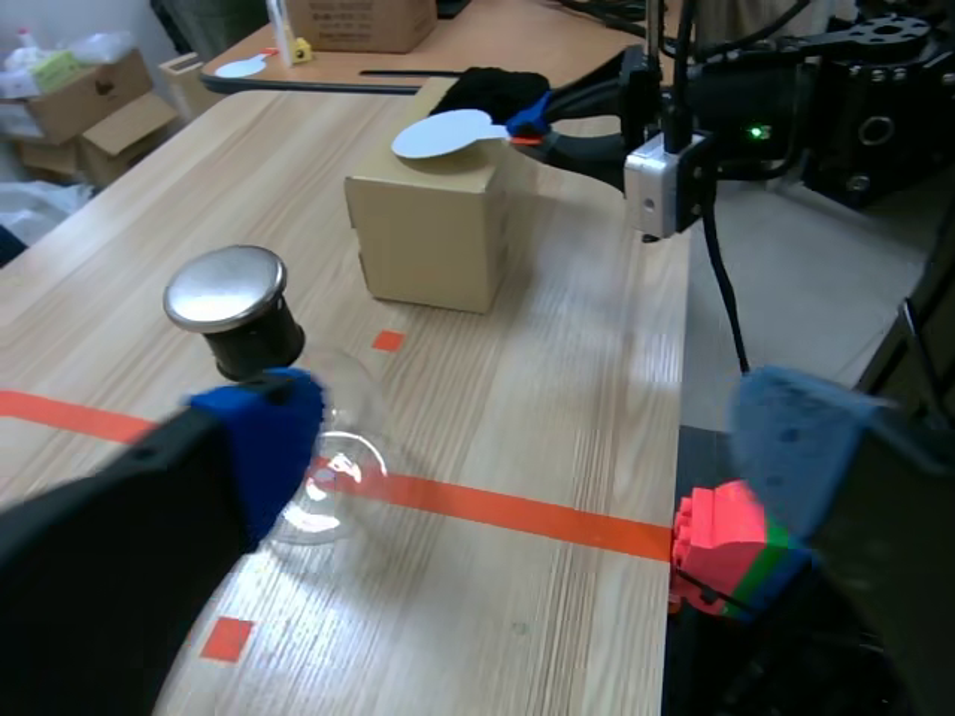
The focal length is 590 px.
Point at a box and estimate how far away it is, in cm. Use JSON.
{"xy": [439, 223], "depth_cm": 38.9}
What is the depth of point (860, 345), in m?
1.453
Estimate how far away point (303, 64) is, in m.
0.816
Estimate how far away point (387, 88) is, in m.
0.742
